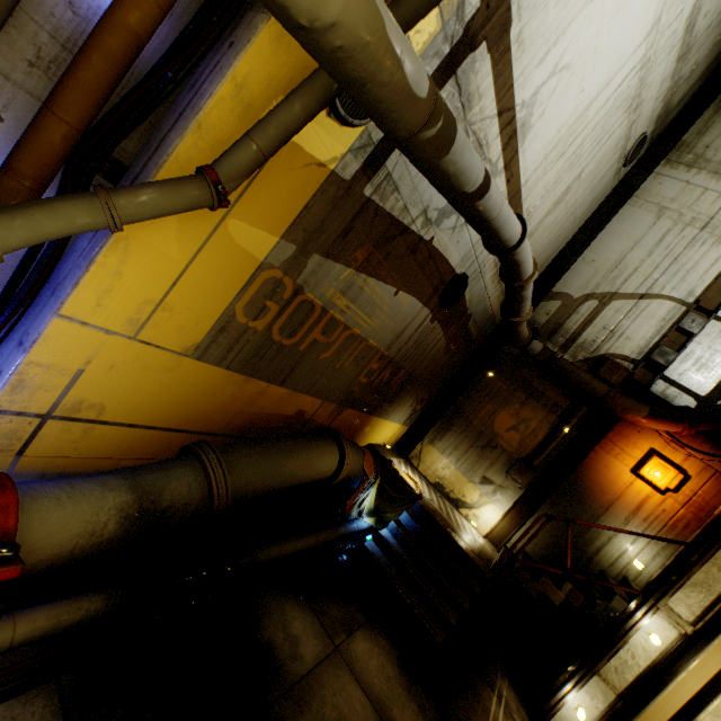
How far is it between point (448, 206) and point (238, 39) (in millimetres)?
3713

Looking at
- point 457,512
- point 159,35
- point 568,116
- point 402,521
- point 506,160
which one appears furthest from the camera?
point 457,512

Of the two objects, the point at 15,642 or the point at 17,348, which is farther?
the point at 17,348

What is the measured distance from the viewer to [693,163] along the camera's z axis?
9805 millimetres

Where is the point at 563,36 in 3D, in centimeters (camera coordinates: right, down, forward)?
(288, -459, 511)

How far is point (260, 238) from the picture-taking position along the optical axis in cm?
385

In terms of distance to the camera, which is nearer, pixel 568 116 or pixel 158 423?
pixel 158 423

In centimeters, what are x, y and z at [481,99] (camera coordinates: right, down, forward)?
(161, -346, 478)

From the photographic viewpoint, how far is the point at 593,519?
8.74 m

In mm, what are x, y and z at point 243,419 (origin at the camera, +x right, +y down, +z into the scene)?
(-1783, 904, 5512)

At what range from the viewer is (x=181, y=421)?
4.69 meters

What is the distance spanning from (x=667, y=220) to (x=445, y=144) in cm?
1024

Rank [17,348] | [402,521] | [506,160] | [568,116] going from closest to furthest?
[17,348] → [506,160] → [568,116] → [402,521]

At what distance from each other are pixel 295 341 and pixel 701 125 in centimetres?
1299

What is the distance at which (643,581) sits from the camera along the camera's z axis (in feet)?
26.5

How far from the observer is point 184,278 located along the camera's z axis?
3.56 metres

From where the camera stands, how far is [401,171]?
4.61 meters

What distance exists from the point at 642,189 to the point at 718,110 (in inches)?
108

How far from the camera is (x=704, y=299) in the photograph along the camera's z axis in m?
8.88

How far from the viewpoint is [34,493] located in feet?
9.48

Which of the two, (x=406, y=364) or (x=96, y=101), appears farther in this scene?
(x=406, y=364)

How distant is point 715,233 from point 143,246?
41.6 ft

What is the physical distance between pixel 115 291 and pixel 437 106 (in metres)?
3.13
